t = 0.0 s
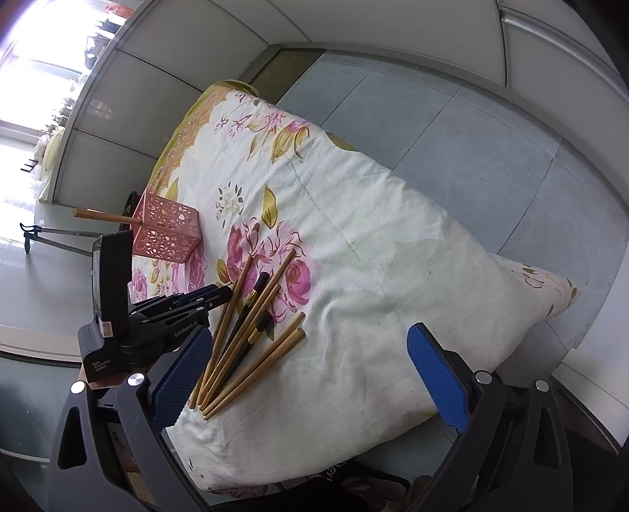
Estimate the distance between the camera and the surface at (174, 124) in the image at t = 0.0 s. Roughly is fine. 91cm
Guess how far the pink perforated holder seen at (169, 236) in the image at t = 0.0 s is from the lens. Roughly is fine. 31cm
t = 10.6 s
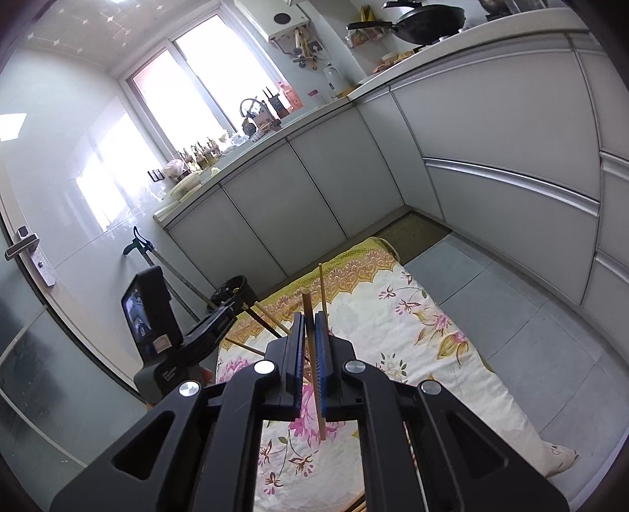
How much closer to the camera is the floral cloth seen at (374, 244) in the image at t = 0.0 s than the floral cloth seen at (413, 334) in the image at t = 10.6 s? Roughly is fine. 24cm
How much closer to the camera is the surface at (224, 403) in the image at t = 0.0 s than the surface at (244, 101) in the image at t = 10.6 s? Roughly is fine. 119cm
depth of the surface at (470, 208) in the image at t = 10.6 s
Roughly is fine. 73cm
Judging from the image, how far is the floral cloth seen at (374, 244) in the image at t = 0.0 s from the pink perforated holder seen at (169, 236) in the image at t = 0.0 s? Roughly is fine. 28cm
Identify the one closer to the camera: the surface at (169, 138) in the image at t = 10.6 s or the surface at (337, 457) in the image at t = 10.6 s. The surface at (337, 457) in the image at t = 10.6 s
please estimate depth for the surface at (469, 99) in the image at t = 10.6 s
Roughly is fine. 42cm
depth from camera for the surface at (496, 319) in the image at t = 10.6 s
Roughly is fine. 59cm
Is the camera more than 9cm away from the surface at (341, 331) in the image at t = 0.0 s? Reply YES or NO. YES
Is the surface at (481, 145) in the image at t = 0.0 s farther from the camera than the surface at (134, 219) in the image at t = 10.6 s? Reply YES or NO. NO
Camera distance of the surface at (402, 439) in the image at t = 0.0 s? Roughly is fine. 40cm
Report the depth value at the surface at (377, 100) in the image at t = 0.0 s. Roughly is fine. 56cm
